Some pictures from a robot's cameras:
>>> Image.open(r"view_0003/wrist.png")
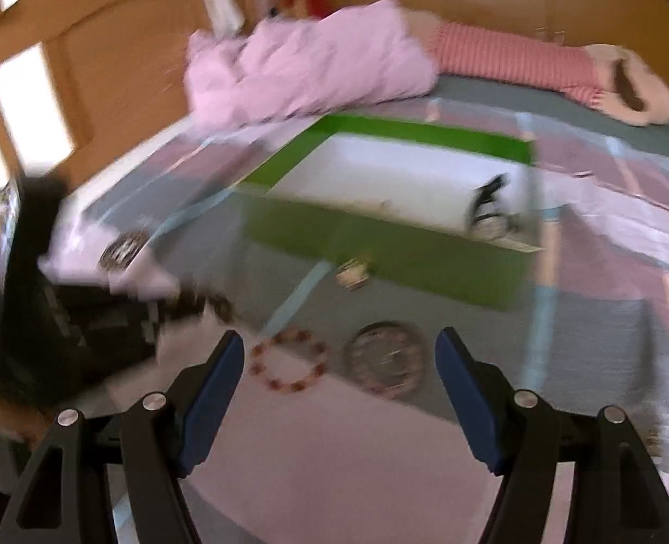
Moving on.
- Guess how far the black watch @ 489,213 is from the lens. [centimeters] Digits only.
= 33.9
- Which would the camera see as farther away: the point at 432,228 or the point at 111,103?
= point at 111,103
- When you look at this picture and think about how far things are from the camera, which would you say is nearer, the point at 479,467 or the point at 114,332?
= point at 114,332
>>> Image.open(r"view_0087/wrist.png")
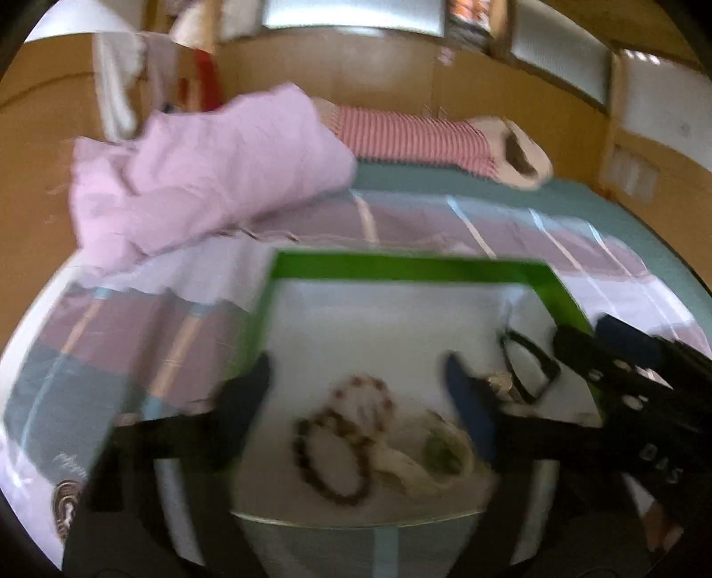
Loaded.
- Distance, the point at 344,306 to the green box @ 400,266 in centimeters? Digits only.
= 6.5
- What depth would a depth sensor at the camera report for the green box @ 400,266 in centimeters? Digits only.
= 24.2
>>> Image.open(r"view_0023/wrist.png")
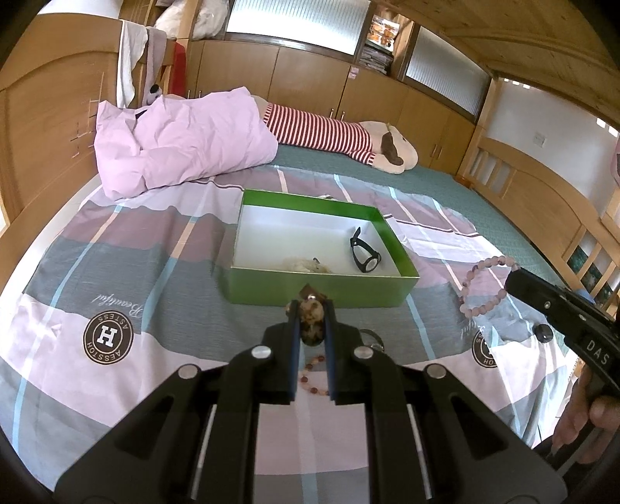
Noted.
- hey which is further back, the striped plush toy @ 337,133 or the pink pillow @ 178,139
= striped plush toy
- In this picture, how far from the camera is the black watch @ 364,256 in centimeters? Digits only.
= 46.0
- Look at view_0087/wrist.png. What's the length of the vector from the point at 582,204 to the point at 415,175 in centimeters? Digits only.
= 68.0
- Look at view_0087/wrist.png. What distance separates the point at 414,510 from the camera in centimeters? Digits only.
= 12.9
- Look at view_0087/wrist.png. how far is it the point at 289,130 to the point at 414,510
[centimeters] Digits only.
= 55.4
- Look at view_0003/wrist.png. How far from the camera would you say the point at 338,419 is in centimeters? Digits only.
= 21.4
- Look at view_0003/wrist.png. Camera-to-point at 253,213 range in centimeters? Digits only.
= 32.0
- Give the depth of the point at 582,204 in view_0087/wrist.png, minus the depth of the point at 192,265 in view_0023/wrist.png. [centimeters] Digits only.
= 38.5
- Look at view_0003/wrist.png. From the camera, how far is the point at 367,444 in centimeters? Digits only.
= 19.9
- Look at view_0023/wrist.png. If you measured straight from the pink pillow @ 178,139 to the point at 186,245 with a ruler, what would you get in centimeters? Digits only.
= 31.1
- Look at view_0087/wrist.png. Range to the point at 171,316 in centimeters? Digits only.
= 24.8
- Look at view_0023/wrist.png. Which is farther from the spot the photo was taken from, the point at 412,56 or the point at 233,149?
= point at 412,56
